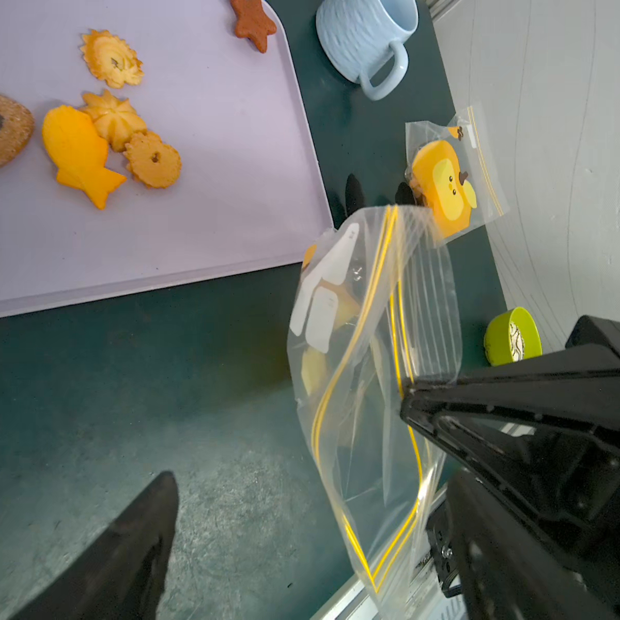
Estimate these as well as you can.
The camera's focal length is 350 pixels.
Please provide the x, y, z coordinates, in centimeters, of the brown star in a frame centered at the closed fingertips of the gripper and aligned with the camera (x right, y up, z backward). (-5.8, 30.2, -24.9)
